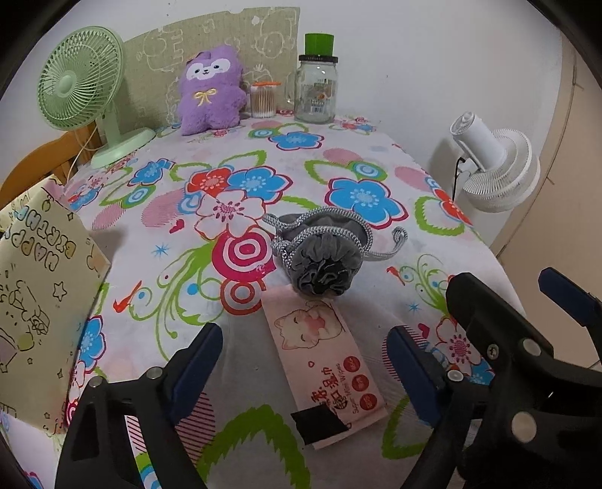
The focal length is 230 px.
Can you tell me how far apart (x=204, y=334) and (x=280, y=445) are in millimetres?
66

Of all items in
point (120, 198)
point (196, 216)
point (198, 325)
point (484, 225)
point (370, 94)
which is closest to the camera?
point (198, 325)

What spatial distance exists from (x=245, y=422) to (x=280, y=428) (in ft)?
0.058

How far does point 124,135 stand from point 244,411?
1.969 ft

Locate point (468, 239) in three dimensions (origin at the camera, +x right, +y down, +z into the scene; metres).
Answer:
(0.165, -0.023, 0.187)

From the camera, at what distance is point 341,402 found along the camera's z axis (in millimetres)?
93

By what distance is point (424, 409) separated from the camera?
63 millimetres

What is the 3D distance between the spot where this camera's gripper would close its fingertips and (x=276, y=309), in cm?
1.7

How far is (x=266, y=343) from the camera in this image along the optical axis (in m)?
0.121

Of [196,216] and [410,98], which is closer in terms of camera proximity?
[196,216]

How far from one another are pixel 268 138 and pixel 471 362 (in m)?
0.366

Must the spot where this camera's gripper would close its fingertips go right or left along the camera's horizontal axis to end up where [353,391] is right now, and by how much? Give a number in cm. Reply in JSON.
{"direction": "right", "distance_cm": 2.4}

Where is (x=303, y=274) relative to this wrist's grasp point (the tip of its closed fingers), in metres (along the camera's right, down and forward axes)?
(0.000, -0.029, -0.013)

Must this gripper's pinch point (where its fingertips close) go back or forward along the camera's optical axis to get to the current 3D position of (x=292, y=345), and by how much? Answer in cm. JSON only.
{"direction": "back", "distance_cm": 1.9}

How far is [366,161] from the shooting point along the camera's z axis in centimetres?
27.4

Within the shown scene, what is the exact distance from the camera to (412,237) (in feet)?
0.597

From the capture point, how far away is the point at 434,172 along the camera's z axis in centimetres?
64.7

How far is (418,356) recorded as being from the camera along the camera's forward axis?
3.09 inches

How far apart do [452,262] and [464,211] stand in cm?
89.0

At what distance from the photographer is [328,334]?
116 millimetres

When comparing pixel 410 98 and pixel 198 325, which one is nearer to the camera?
pixel 198 325

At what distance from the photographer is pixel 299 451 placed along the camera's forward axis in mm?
84

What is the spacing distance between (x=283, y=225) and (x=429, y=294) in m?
0.110

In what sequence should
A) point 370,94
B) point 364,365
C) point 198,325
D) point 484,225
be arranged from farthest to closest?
point 484,225 > point 370,94 > point 198,325 > point 364,365

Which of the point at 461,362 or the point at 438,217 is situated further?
the point at 438,217

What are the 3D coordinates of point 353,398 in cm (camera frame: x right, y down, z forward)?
(2.4, 6.4, 9.5)

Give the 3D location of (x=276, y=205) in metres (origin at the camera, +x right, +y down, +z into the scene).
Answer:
(-0.024, -0.051, 0.201)
